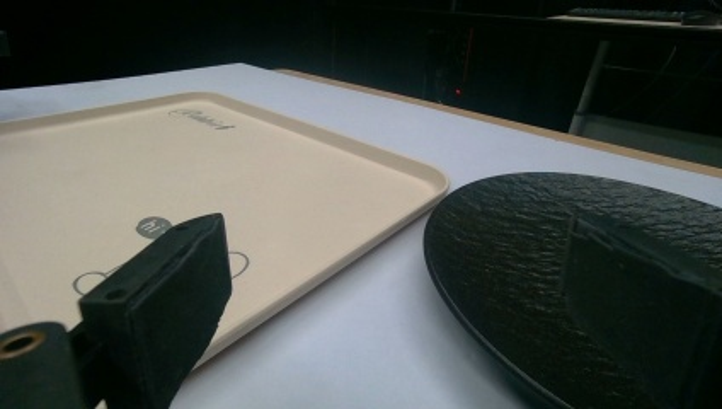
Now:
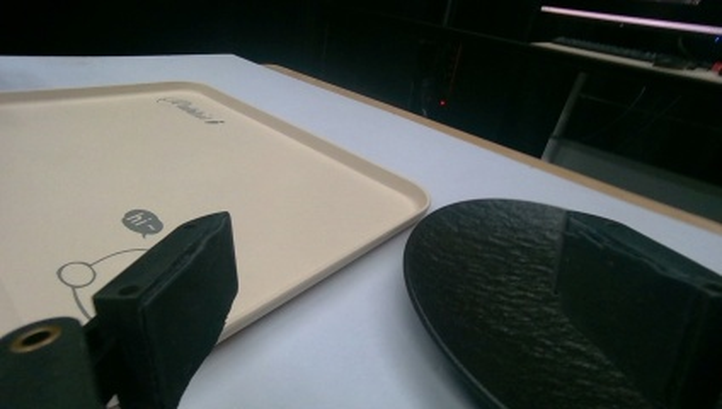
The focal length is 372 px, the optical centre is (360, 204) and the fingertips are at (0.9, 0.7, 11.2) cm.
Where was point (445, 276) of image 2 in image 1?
[470, 257]
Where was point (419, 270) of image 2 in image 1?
[442, 252]
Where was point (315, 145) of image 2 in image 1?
[327, 139]
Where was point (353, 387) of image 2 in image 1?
[378, 381]
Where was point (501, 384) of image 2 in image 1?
[542, 367]
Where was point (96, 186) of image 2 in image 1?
[110, 198]
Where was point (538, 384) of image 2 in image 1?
[585, 364]
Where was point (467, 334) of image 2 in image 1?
[499, 316]
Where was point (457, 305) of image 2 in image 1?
[485, 286]
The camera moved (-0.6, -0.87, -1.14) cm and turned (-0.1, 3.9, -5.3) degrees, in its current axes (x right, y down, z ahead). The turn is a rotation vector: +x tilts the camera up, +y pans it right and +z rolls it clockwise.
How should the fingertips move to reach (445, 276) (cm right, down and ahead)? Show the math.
Match in image 1: (470, 257)
Lens distortion: small
With the camera's turn undone = (470, 257) rotated by (0.1, -3.9, 5.3) degrees = (438, 264)
Parallax in y = 264 - 276 = -12 px
Pixels from centre = 264 - 204 = 60 px
Depth = (focal length * move down - pixels from centre * move ahead) / parallax = (372 * (-0.87) - 60 * (-1.14)) / (-12) = (-323.64 - (-68.4)) / (-12) = -255.24 / (-12) = 21.3 cm
Right of the camera = (x - centre x) * depth / focal length = (445 - 360) * 21.3 / 372 = 4.9 cm
Down from the camera = (y - centre y) * depth / focal length = (276 - 204) * 21.3 / 372 = 4.1 cm
From the fingertips = (right, down, depth) - fingertips = (4.9, 4.1, 21.3) - (0.9, 0.7, 11.2) = (4.0, 3.4, 10.1) cm
Between the fingers? no
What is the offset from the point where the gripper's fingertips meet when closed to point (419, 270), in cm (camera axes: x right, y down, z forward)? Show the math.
Match in image 1: (442, 252)
Lens distortion: small
With the camera's turn undone = (442, 252) rotated by (0.1, -3.9, 5.3) degrees = (411, 257)
Parallax in y = 257 - 270 = -13 px
Pixels from centre = 257 - 204 = 53 px
Depth = (focal length * move down - pixels from centre * move ahead) / parallax = (372 * (-0.87) - 53 * (-1.14)) / (-13) = (-323.64 - (-60.42)) / (-13) = -263.22 / (-13) = 20.2 cm
Right of the camera = (x - centre x) * depth / focal length = (419 - 360) * 20.2 / 372 = 3.2 cm
Down from the camera = (y - centre y) * depth / focal length = (270 - 204) * 20.2 / 372 = 3.6 cm
From the fingertips = (right, down, depth) - fingertips = (3.2, 3.6, 20.2) - (0.9, 0.7, 11.2) = (2.3, 2.9, 9.0) cm
Between the fingers? no
